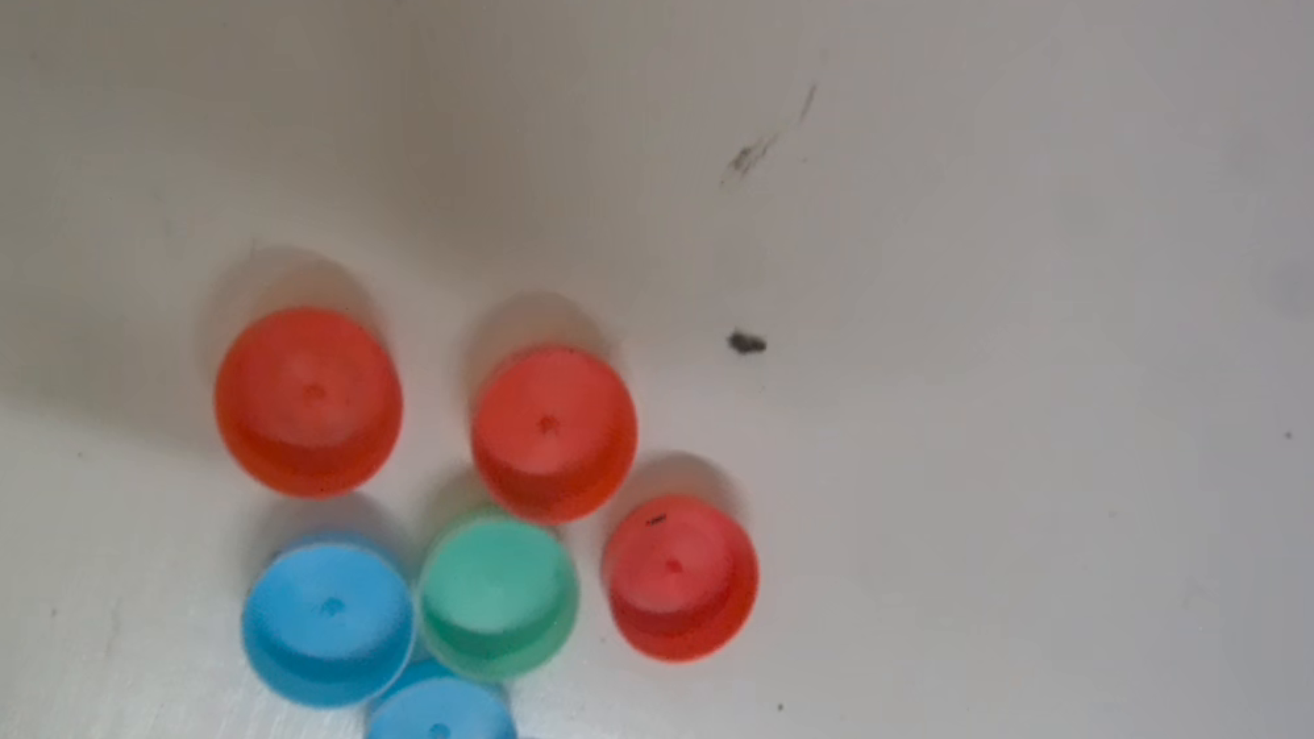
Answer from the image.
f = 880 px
the small red cap @ (311, 395) grip opening: 2.7 cm
the small red cap @ (311, 395) camera range: 13.3 cm
